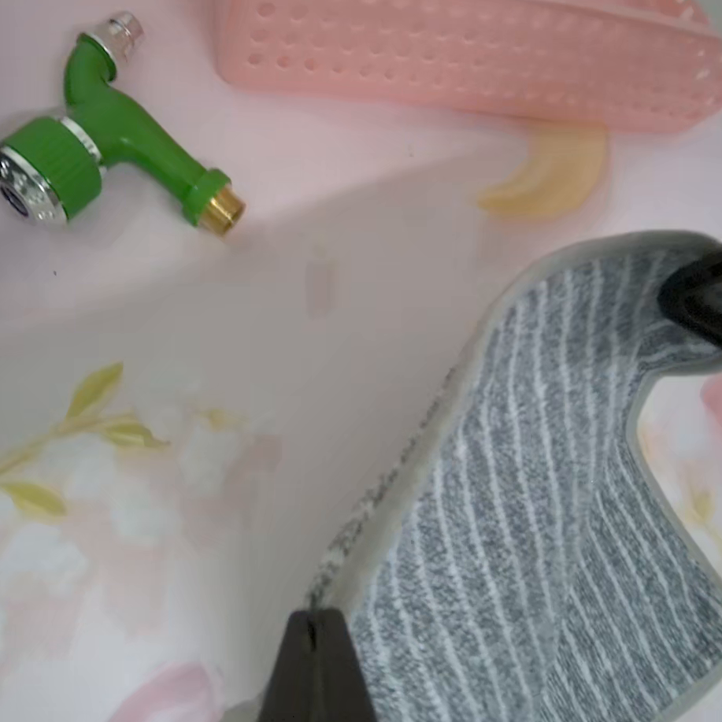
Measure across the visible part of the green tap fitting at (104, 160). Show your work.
Physical size ≈ 7.0 cm
Edge pixels: (18, 211), (161, 128)
Apparent size = √((161 - 18)² + (211 - 128)²) = 165 px
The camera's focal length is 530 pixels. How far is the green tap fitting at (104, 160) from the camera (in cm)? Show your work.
Depth = focal length × physical size / apparent size = 530 × 7.0 / 165 = 22.5 cm
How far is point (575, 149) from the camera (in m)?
0.332
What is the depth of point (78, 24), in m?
0.266
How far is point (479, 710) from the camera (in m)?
0.186
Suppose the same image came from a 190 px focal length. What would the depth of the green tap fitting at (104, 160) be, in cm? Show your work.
Depth = focal length × physical size / apparent size = 190 × 7.0 / 165 = 8.1 cm
